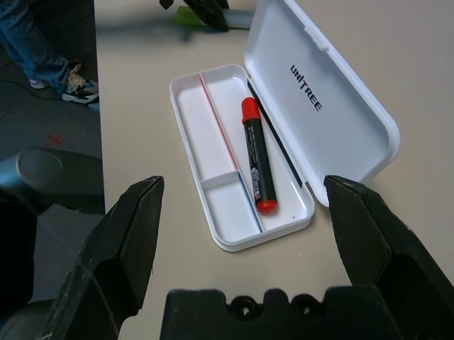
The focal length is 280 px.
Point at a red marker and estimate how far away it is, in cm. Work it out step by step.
Position in the image: (265, 197)
Edge pixels: (249, 157), (267, 154)
Span in the image = √((267 - 249)² + (157 - 154)²) = 18 px
Real span ≈ 1.6 cm
Distance = focal length × real span / span in the image = 280 × 1.6 / 18 = 24.9 cm
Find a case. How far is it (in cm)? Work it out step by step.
Position in the image: (327, 127)
Edge pixels: (196, 186), (347, 64)
Span in the image = √((347 - 196)² + (186 - 64)²) = 194 px
Real span ≈ 14.8 cm
Distance = focal length × real span / span in the image = 280 × 14.8 / 194 = 21.4 cm
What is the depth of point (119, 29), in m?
0.38
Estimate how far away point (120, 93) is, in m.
0.32
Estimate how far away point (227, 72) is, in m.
0.32
